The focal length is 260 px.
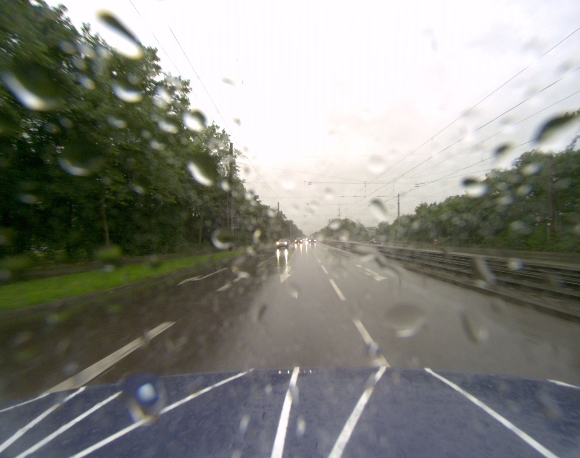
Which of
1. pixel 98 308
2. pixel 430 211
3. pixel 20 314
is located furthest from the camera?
pixel 430 211

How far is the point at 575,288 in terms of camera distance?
7.15m

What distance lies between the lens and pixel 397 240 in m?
62.3

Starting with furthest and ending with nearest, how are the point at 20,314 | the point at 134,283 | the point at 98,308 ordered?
1. the point at 134,283
2. the point at 98,308
3. the point at 20,314

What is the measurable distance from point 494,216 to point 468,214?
28.9 ft

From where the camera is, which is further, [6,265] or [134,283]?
[6,265]

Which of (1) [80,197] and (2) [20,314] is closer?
(2) [20,314]

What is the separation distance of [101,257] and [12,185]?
6.70 m

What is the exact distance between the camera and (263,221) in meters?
53.5

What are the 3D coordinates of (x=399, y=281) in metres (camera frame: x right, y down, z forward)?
(4.00, 1.91, 9.15)

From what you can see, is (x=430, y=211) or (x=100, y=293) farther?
(x=430, y=211)

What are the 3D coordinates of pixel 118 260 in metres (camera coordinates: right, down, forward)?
(-12.42, 2.34, 18.89)

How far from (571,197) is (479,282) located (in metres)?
29.3

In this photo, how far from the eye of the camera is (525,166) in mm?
32131

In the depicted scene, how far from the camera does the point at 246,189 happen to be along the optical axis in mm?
30993

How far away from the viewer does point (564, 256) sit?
68.1 ft

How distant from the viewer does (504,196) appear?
32108 mm

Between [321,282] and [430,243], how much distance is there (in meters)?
46.1

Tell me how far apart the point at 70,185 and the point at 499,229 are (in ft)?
139

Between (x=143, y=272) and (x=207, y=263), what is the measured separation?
469 centimetres

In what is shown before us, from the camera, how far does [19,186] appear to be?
503 inches

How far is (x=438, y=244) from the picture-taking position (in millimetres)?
44995

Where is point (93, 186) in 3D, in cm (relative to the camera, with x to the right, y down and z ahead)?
(-1083, -232, 1454)
